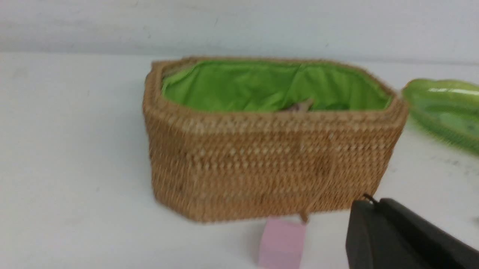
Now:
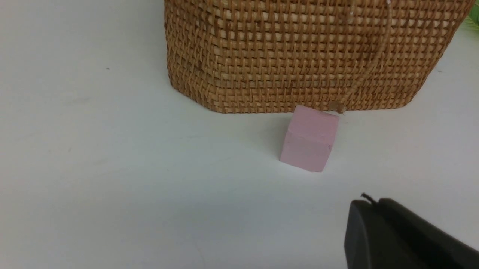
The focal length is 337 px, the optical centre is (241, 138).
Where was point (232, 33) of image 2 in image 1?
[206, 165]
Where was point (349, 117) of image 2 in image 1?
[317, 219]
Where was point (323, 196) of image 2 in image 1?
out of view
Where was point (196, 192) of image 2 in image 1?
out of view
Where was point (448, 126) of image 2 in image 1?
hidden
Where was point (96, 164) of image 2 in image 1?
out of view
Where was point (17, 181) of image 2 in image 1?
out of view
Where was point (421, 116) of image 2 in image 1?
hidden
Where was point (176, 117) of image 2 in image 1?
[161, 232]
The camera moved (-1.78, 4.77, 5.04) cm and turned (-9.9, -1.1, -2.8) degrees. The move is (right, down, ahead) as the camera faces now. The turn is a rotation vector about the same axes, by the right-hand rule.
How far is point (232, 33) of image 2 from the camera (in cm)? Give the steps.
Match in image 1: (206, 165)
Lens distortion: small
Corrected for the turn = (206, 165) rotated by (9.9, 1.1, 2.8) degrees = (213, 105)
Disparity in y = 105 - 33 = 72 px
Pixels from centre = 105 - 138 = -33 px
Depth = (focal length × move down - pixels from centre × move ahead) / disparity = (337 × 4.77 - (-33) × 5.04) / 72 = (1607.49 - (-166.32)) / 72 = 1773.81 / 72 = 24.6 cm
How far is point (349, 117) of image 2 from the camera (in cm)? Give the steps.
Match in image 1: (317, 219)
Lens distortion: small
Corrected for the turn = (317, 219) rotated by (9.9, 1.1, 2.8) degrees = (319, 163)
Disparity in y = 163 - 117 = 46 px
Pixels from centre = 163 - 138 = 25 px
Depth = (focal length × move down - pixels from centre × move ahead) / disparity = (337 × 4.77 - 25 × 5.04) / 46 = (1607.49 - 126) / 46 = 1481.49 / 46 = 32.2 cm
